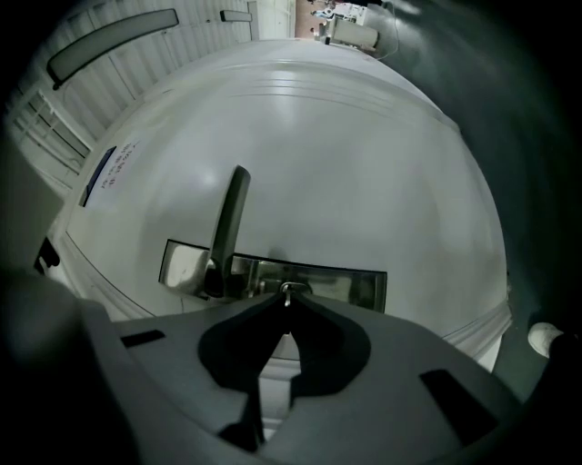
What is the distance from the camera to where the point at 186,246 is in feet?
0.57

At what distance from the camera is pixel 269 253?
18.0 centimetres

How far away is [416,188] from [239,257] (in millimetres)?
354

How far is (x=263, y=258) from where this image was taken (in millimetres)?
176

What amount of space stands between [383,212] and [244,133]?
31.1 centimetres

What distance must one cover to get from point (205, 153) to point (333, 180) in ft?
0.83

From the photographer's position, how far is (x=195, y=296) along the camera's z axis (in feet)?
0.52

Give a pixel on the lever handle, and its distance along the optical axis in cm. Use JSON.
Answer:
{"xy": [226, 228], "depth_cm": 12.0}

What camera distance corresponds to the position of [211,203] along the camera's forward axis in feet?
0.66

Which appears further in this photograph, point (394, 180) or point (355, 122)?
point (355, 122)

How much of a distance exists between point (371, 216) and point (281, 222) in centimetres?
14.2

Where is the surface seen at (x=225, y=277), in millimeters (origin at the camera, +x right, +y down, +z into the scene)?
(-61, 45, 118)

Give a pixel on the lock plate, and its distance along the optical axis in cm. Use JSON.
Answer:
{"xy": [360, 290], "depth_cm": 16.4}

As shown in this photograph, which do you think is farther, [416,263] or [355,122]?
[355,122]

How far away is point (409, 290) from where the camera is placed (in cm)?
16.6

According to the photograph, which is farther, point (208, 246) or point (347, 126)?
point (347, 126)

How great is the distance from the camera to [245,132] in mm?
249

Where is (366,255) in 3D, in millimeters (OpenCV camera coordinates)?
(110, 38, 182)

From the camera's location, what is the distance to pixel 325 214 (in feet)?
0.65
